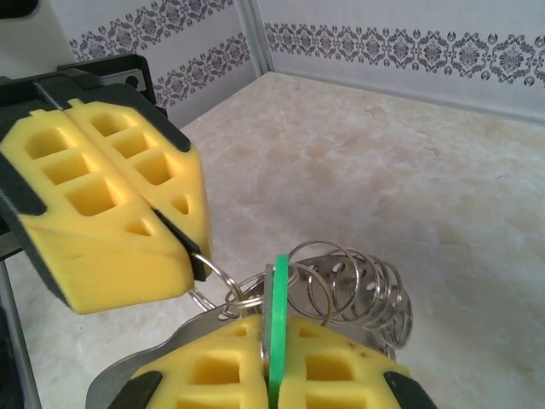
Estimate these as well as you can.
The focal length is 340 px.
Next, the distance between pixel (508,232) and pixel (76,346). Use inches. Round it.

21 in

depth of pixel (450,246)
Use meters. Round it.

0.38 m

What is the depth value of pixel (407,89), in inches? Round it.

25 in

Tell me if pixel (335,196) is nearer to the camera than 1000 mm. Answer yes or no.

yes

